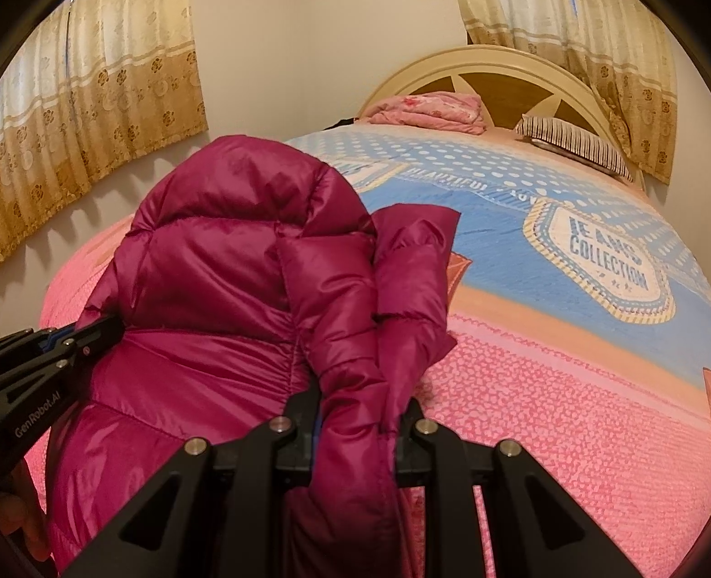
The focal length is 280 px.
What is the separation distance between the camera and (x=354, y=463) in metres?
0.06

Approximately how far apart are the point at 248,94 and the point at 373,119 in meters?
0.92

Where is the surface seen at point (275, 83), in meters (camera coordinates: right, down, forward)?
(-0.554, -1.461, 1.512)

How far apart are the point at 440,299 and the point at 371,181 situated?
428 mm

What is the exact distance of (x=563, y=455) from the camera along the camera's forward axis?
0.12 metres

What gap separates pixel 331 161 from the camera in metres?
0.63

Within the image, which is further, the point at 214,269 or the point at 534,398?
the point at 534,398

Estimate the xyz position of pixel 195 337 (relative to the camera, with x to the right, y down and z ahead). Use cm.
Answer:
(-7.6, 2.3, 11.6)

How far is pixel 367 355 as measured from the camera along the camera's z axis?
8.6 cm

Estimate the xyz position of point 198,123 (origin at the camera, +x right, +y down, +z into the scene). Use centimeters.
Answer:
(-86.7, -94.1, 117.4)

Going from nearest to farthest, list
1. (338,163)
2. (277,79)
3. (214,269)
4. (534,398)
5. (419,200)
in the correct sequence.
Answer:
(214,269)
(534,398)
(419,200)
(338,163)
(277,79)

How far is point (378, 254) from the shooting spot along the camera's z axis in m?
0.13

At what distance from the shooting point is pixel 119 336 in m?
0.12

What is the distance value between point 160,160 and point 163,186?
1.50 m

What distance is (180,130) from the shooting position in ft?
3.59

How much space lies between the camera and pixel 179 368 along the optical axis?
106mm

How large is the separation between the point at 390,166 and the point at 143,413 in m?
0.59

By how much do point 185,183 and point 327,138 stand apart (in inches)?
36.44

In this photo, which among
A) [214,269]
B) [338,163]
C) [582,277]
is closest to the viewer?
[214,269]

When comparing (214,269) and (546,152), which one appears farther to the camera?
(546,152)

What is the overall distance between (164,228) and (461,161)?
696 millimetres

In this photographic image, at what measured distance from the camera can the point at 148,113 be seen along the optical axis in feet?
2.94

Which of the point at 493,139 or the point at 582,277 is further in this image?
the point at 493,139
